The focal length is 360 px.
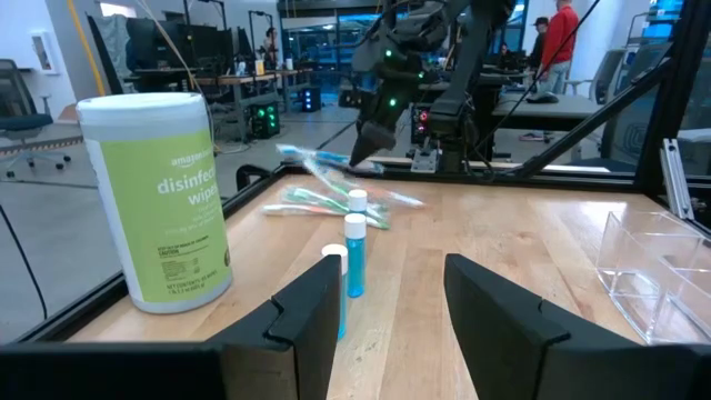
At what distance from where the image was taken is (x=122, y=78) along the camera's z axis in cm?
347.9

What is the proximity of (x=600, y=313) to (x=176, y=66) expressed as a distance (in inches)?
170.85

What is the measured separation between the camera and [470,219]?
1.961 feet

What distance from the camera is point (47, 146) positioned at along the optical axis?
3844 mm

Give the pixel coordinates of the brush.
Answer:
[317,158]

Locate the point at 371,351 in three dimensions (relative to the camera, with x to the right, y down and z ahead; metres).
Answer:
(0.012, 0.138, 0.335)

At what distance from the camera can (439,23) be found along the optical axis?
569mm

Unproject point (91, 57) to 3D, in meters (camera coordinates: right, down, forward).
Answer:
(-3.435, -1.886, 4.576)

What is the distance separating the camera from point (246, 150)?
4226 mm

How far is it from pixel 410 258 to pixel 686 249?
35.1 centimetres

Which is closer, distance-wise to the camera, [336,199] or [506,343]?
[506,343]

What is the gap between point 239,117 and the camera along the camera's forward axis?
4532mm

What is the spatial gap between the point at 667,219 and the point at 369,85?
536 mm

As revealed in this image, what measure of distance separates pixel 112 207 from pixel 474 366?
1.193 feet

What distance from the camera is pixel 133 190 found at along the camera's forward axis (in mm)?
325

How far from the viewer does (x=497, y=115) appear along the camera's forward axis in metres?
1.26

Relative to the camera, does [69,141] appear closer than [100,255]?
No

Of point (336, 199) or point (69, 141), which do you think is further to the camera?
point (69, 141)
